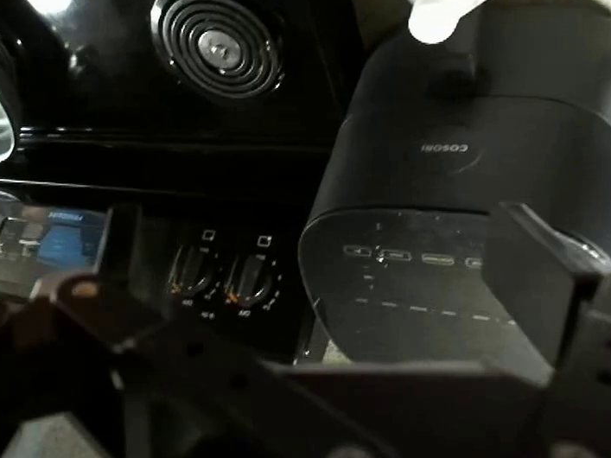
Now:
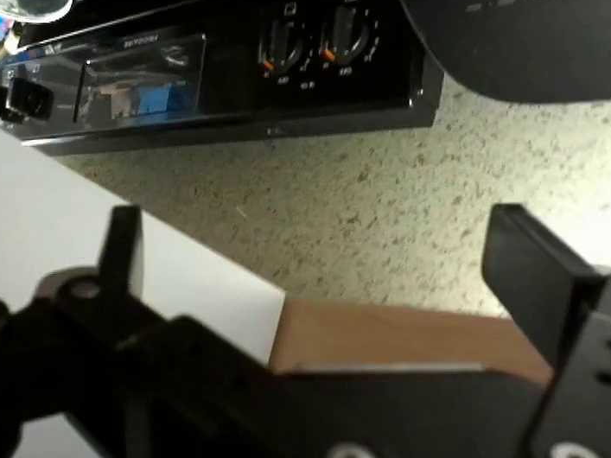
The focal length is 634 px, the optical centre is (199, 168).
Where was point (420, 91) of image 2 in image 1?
[306, 352]
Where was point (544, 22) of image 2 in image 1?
[418, 328]
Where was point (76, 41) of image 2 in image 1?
[6, 188]
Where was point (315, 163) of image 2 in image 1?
hidden
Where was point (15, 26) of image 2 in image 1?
out of view
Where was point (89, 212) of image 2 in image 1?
out of view
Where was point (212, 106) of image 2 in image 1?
hidden
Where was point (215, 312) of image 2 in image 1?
out of view
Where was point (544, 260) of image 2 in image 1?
on the gripper
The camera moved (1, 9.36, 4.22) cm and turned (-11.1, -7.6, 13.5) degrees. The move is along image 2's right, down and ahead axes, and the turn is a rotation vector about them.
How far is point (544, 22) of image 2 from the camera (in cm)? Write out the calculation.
Same point in image 1: (418, 328)
Lens distortion: small
Corrected for the turn = (418, 328) rotated by (11.1, 7.6, -13.5) degrees = (529, 141)
Shift in y = 141 − 22 = 119 px
Pixels from centre = 141 − 168 = -27 px
Depth = (focal length × move down − pixels from centre × move ahead) ÷ shift = (634 × 9.36 − (-27) × 4.22) ÷ 119 = (5934.24 − (-113.94)) ÷ 119 = 6048.18 ÷ 119 = 50.8 cm
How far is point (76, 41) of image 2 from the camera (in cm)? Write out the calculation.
Same point in image 1: (6, 188)
Lens distortion: small
Corrected for the turn = (6, 188) rotated by (11.1, 7.6, -13.5) degrees = (89, 101)
Shift in y = 101 − 41 = 60 px
Pixels from centre = 101 − 168 = -67 px
Depth = (focal length × move down − pixels from centre × move ahead) ÷ shift = (634 × 9.36 − (-67) × 4.22) ÷ 60 = (5934.24 − (-282.74)) ÷ 60 = 6216.98 ÷ 60 = 103.6 cm
